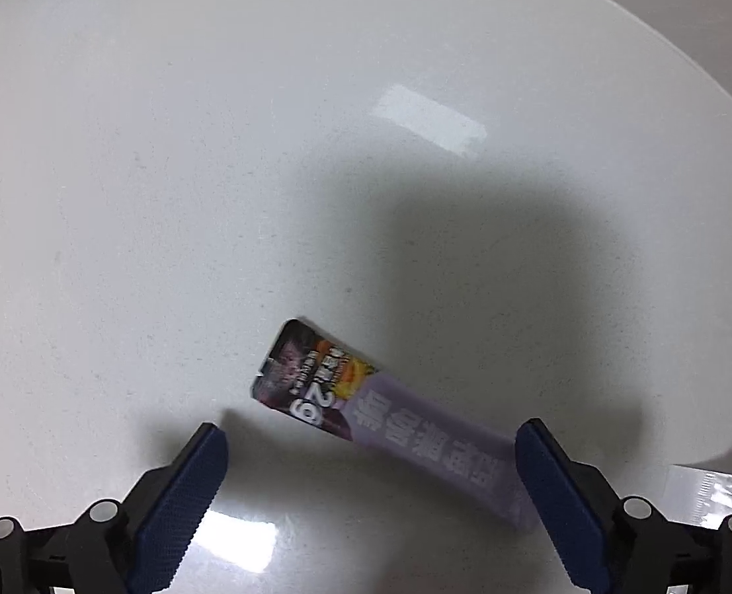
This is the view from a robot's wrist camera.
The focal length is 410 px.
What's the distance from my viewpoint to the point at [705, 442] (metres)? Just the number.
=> 0.125
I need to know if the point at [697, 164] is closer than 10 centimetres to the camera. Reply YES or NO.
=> NO.
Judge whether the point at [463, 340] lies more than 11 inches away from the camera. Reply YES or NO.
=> NO.
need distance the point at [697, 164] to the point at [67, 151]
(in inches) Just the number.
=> 12.3
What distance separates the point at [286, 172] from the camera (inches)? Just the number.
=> 5.4
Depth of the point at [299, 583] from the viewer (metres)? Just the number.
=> 0.106
